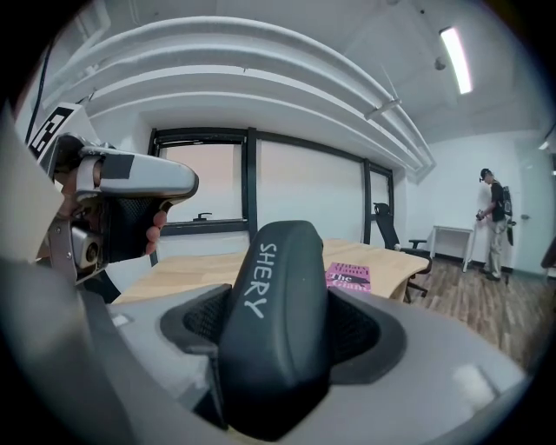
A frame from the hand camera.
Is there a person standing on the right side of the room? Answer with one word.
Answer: Yes
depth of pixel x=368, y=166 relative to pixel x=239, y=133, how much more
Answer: It's 661 millimetres farther away.
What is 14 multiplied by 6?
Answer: 84
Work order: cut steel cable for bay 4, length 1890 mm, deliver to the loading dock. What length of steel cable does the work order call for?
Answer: 1890 mm
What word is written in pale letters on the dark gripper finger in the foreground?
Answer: SHERY
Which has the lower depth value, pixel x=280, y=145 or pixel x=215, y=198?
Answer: Pixel x=215, y=198 is the nearer one.
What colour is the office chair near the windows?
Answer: The office chair is black.
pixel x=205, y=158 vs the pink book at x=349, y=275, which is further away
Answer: Pixel x=205, y=158 is further.
